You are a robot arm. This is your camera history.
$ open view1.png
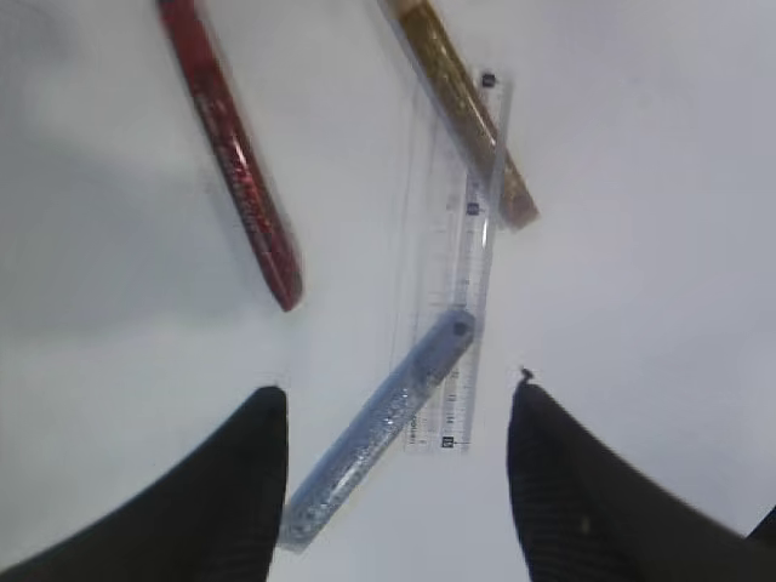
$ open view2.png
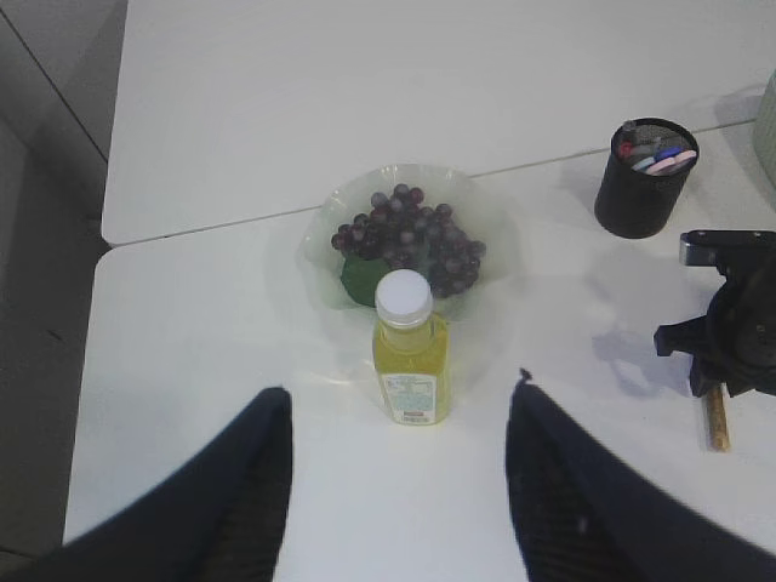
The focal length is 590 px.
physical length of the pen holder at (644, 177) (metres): 0.13
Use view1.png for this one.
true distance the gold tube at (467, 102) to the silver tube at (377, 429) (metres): 0.14
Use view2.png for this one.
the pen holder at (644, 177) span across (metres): 0.08
